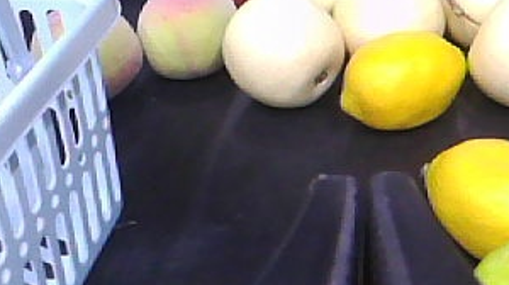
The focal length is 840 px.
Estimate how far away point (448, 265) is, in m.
0.091
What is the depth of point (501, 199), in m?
0.431
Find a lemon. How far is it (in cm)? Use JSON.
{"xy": [406, 75], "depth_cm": 54.8}
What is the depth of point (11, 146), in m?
0.351
